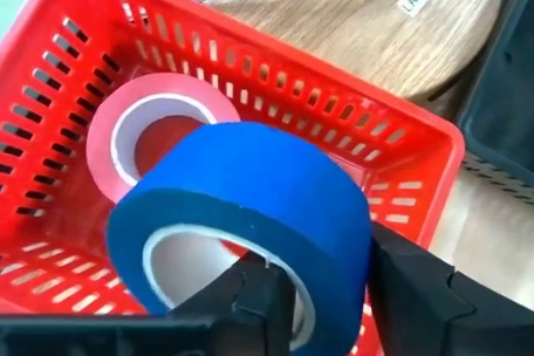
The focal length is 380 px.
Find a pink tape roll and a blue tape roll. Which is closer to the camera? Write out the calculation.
Pink tape roll: at (168, 96), depth ≈ 15.3 cm
Blue tape roll: at (245, 186), depth ≈ 7.5 cm
Depths: 7.5 < 15.3
Closer to the camera: blue tape roll
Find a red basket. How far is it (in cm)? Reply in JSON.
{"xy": [16, 211], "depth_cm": 14.8}
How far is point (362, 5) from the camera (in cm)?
15.9
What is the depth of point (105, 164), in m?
0.149
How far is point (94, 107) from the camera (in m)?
0.165
